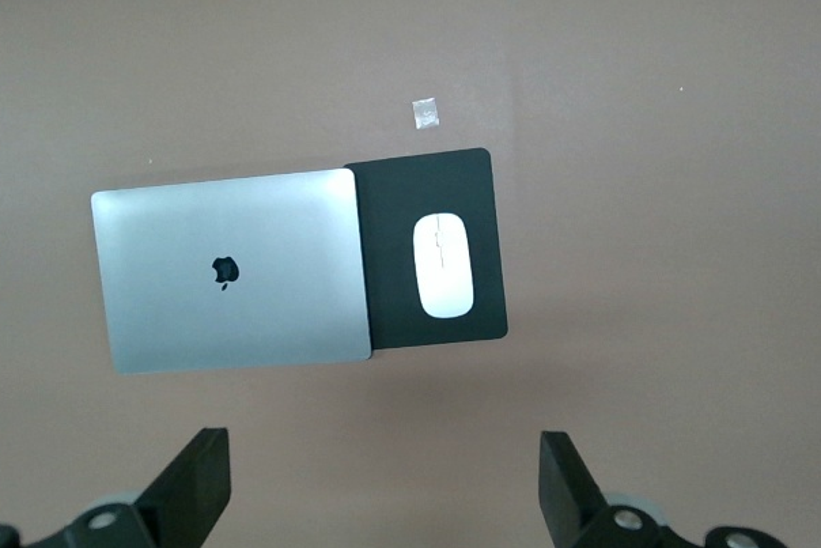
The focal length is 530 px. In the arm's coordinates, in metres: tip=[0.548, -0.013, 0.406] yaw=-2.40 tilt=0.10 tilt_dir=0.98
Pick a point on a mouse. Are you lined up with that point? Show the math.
Mouse: at (443, 268)
Where the gripper would land: (445, 259)
Error right in the picture ≈ -0.002 m
Error up in the picture ≈ -0.011 m
Picture right, in the arm's axes = (cos(yaw), sin(yaw)) = (cos(-2.40), sin(-2.40)) = (-0.737, -0.675)
Picture up, in the arm's axes = (-sin(yaw), cos(yaw)) = (0.675, -0.737)
Move = error right · picture right + error up · picture up = -0.002 · (-0.737, -0.675) + (-0.011) · (0.675, -0.737) = (-0.006, 0.009) m
New position = tip + move = (0.548, -0.013) + (-0.006, 0.009) = (0.542, -0.004) m
Distance to move = √((-0.006)² + 0.009²) = 0.011 m
Lined up (within 0.02 m)? 0.011 < 0.02, so yes
